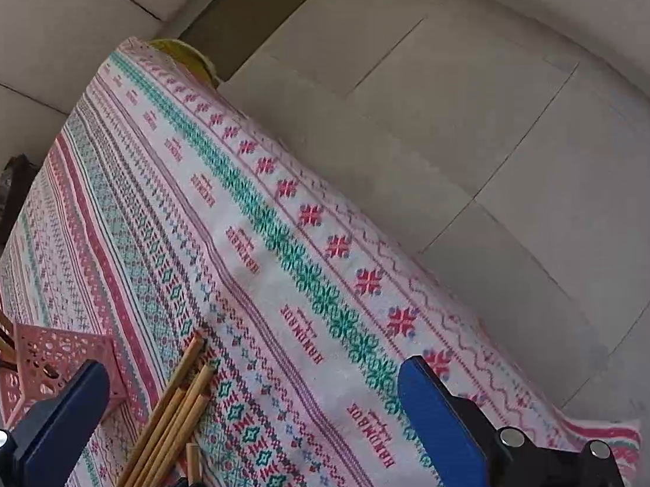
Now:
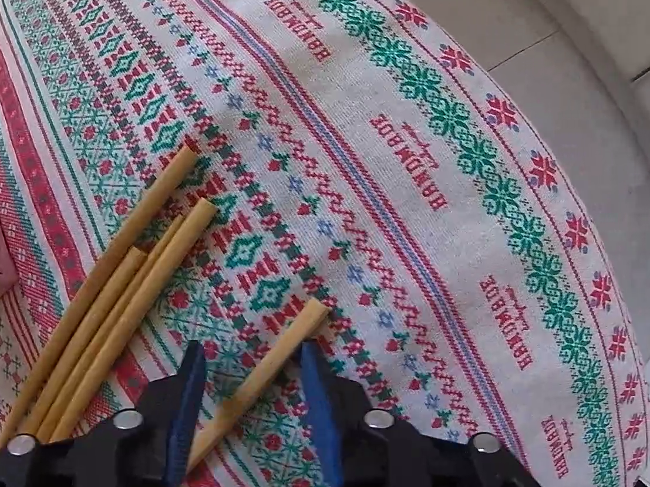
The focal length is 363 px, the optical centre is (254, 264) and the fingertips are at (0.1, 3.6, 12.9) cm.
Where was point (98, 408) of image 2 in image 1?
[171, 478]
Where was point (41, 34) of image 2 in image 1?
[124, 243]
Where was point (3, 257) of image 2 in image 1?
[118, 384]
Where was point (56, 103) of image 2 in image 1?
[138, 296]
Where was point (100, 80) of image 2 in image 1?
[157, 284]
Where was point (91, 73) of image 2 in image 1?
[152, 279]
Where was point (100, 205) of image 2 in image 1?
[163, 361]
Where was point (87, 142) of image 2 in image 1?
[155, 324]
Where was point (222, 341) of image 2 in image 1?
[217, 435]
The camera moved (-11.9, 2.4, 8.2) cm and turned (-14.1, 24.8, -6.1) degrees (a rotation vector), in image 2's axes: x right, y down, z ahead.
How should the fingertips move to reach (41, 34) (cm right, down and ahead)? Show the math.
In image 1: (124, 243)
Lens distortion: too large to triangulate
Depth by eye ~ 15.2 cm
Right of the camera ~ -12.4 cm
Down from the camera ~ -13.4 cm
Offset = (right, down, depth) - fingertips = (-12.4, -13.4, 15.2) - (0.1, 3.6, 12.9) = (-12.5, -17.0, 2.3) cm
Between the fingers? no
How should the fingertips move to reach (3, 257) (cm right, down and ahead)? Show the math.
In image 1: (118, 384)
Lens distortion: too large to triangulate
Depth by eye ~ 14.2 cm
Right of the camera ~ -11.9 cm
Down from the camera ~ -0.3 cm
Offset = (right, down, depth) - fingertips = (-11.9, -0.3, 14.2) - (0.1, 3.6, 12.9) = (-12.0, -3.9, 1.3) cm
Between the fingers? no
